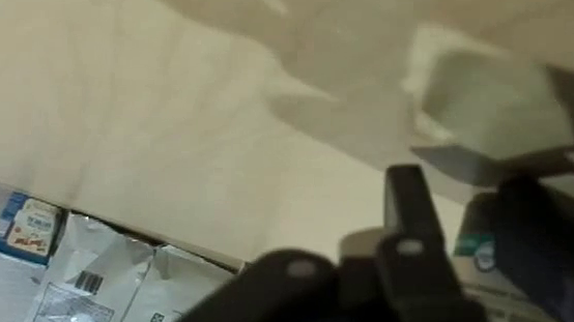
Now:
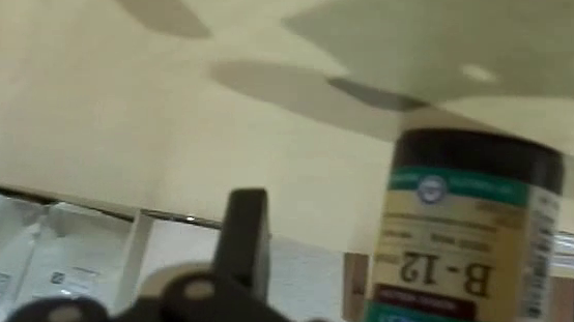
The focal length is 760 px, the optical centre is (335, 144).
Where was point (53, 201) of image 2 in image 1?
[161, 243]
